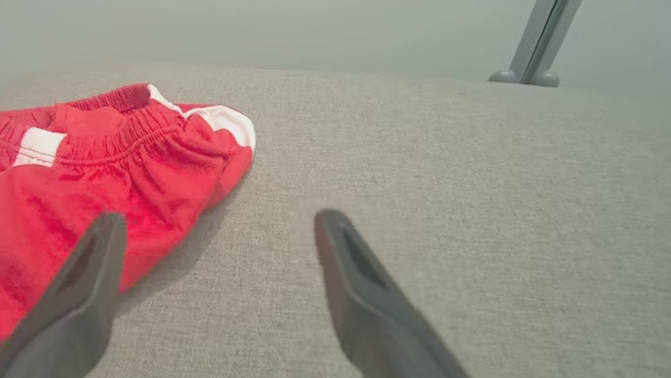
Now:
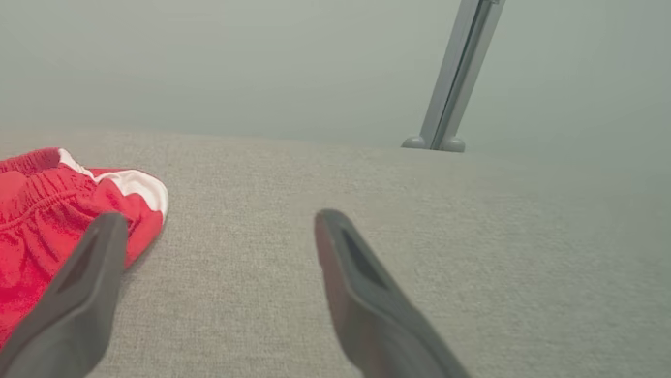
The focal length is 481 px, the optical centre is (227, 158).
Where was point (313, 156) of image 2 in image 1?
[398, 91]
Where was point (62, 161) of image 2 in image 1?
[152, 97]
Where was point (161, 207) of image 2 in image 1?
[249, 143]
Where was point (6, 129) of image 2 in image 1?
[89, 65]
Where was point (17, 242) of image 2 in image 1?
[123, 175]
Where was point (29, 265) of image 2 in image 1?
[136, 196]
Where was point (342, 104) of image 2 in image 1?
[422, 35]
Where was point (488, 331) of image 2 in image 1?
[589, 275]
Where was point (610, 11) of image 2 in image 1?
out of view
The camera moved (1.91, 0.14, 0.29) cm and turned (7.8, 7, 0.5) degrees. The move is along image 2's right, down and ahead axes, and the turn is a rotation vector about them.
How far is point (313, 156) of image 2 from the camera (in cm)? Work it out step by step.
Match in image 1: (398, 91)
Lens distortion: small
Corrected for the turn = (398, 91) rotated by (-7.8, -7, -0.5) degrees = (333, 157)
Parallax in x = 333 - 313 = 20 px
Pixels from centre = 333 - 227 = 106 px
Depth = (focal length * move right - pixels from centre * move ahead) / parallax = (481 * 1.91 - 106 * 0.29) / 20 = (918.71 - 30.74) / 20 = 887.97 / 20 = 44.4 cm
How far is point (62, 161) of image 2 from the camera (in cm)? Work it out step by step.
Match in image 1: (152, 97)
Lens distortion: small
Corrected for the turn = (152, 97) rotated by (-7.8, -7, -0.5) degrees = (91, 163)
Parallax in x = 91 - 62 = 29 px
Pixels from centre = 91 - 227 = -136 px
Depth = (focal length * move right - pixels from centre * move ahead) / parallax = (481 * 1.91 - (-136) * 0.29) / 29 = (918.71 - (-39.44)) / 29 = 958.15 / 29 = 33.0 cm
